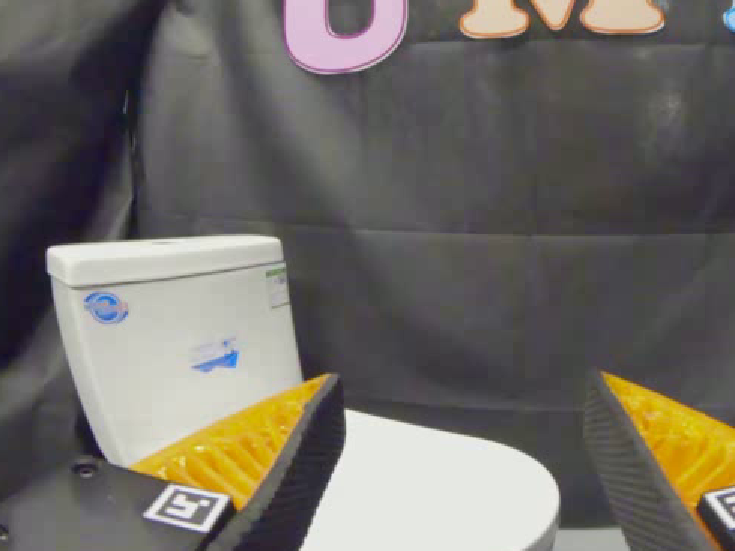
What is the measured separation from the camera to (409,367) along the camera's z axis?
0.876m

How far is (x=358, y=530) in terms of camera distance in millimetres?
421

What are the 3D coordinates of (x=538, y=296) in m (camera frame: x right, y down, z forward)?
(0.276, 0.045, 0.773)

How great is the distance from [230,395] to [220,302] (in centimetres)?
14.6

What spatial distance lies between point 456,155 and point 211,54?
58.0 centimetres

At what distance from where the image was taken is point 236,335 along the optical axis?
660 mm

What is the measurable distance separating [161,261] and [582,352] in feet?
2.153

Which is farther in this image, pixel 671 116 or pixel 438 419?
pixel 438 419

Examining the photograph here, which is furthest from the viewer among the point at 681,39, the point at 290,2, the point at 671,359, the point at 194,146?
the point at 194,146

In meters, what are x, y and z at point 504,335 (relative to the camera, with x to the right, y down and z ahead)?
(0.225, 0.121, 0.805)

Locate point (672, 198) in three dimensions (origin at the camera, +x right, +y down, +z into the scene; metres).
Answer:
(0.480, -0.127, 0.664)

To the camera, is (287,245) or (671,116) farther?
(287,245)

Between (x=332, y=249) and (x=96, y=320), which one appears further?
(x=332, y=249)

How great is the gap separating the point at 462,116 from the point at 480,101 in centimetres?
4.1

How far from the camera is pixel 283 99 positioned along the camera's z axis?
868 millimetres

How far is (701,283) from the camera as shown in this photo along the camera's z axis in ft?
2.214

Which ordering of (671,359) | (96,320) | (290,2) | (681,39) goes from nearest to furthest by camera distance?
(96,320) < (681,39) < (671,359) < (290,2)

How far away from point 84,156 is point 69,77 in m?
0.179

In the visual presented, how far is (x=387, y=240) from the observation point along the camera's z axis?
2.766ft

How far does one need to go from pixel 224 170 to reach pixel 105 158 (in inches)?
10.60

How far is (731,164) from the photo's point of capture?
2.008ft

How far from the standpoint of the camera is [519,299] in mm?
784

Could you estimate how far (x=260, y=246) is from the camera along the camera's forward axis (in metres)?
0.689
